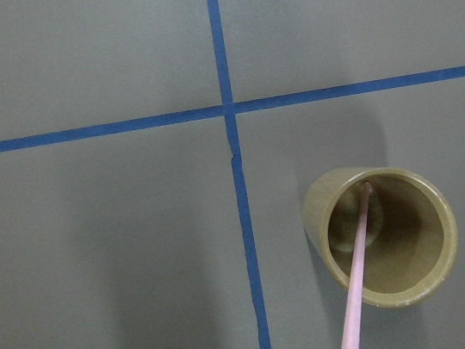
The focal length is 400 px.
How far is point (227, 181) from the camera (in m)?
0.362
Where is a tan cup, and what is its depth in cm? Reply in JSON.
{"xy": [412, 226], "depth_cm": 29.2}
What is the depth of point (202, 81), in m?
0.367
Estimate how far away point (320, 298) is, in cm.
35.7
